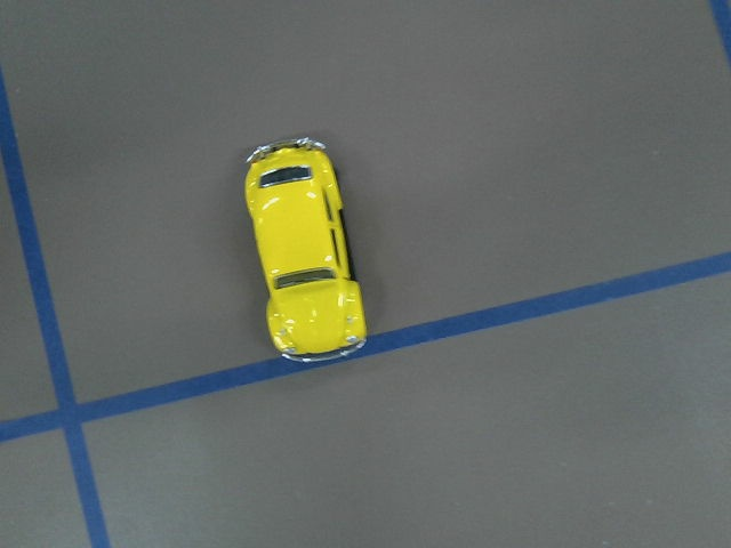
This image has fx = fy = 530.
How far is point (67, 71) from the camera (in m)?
0.272
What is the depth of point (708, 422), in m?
0.257
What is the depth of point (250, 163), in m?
0.268
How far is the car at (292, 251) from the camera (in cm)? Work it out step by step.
True span ≈ 4.3 cm
Edges: (260, 257), (346, 242)
Apparent span = √((346 − 260)² + (257 − 242)²) = 87 px
Distance = focal length × true span ÷ apparent span = 530 × 4.3 ÷ 87 = 26.2 cm
